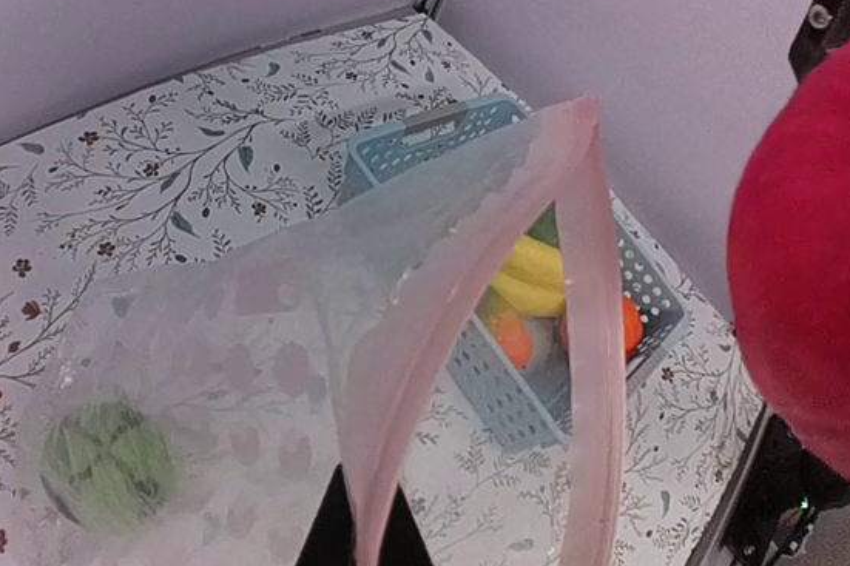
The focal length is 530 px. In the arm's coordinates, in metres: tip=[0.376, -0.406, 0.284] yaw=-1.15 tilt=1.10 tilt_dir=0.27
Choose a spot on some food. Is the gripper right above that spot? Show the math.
Food: pixel (108, 469)
Spot straight below the gripper: (247, 526)
Offset right in the picture ≈ -0.093 m
Offset up in the picture ≈ 0.023 m
Picture right, in the arm's axes = (cos(yaw), sin(yaw)) = (cos(-1.15), sin(-1.15)) = (0.408, -0.913)
Picture up, in the arm's axes = (-sin(yaw), cos(yaw)) = (0.913, 0.408)
Move = offset right · picture right + offset up · picture up = -0.093 · (0.408, -0.913) + 0.023 · (0.913, 0.408) = (-0.017, 0.094) m
New position = tip + move = (0.376, -0.406) + (-0.017, 0.094) = (0.359, -0.312) m
Length of the move = √((-0.017)² + 0.094²) = 0.096 m
Lined up (within 0.02 m)? 0.096 ≥ 0.02, so no
